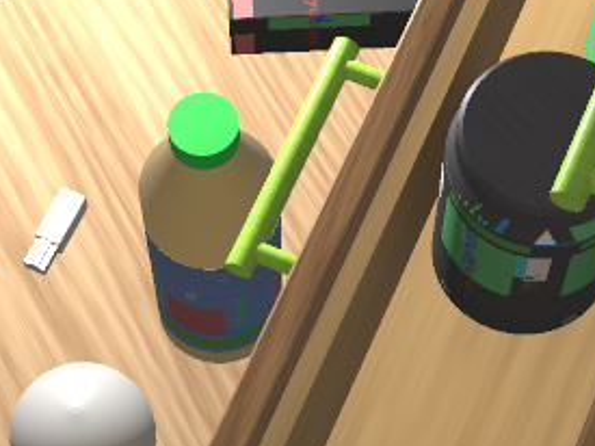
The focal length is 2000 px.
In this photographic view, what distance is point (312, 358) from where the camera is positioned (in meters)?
0.699

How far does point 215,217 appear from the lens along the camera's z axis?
861 mm

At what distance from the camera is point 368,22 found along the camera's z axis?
1046 mm

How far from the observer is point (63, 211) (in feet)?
3.336

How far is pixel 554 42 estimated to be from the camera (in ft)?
2.866

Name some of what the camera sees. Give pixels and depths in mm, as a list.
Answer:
- ball (83,436): 908 mm
- bottle (202,230): 865 mm

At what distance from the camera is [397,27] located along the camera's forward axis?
1052 millimetres
